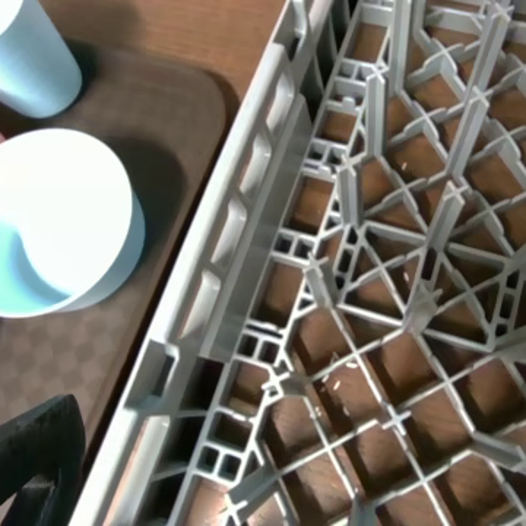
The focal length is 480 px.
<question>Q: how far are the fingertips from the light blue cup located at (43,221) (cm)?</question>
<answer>31.2</answer>
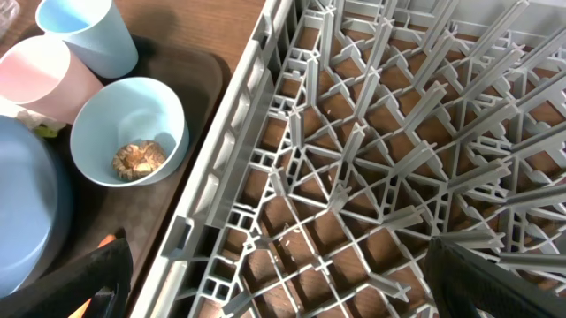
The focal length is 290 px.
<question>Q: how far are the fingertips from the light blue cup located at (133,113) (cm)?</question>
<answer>31.4</answer>
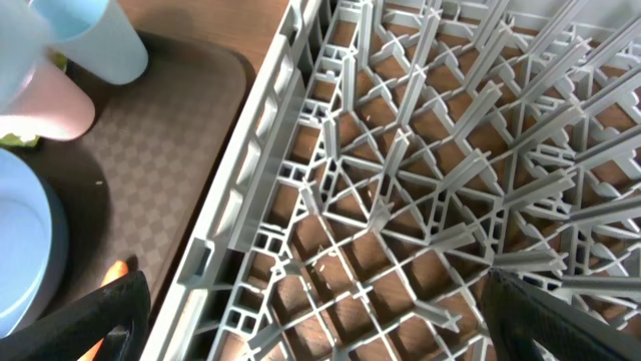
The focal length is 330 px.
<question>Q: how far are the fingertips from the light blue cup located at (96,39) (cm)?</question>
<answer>32.0</answer>
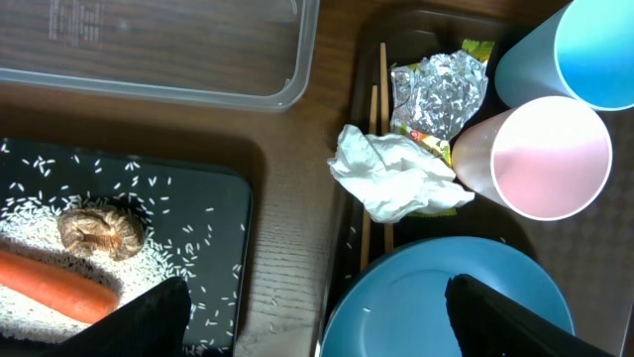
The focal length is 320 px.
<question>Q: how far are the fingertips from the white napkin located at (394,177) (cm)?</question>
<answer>16.4</answer>
